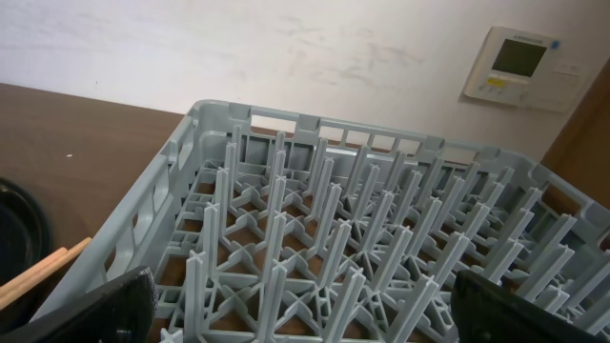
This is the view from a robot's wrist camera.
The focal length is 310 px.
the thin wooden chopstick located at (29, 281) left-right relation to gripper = left
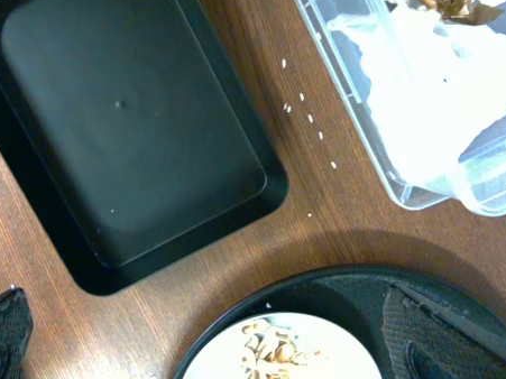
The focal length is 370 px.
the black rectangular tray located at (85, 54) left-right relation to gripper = left
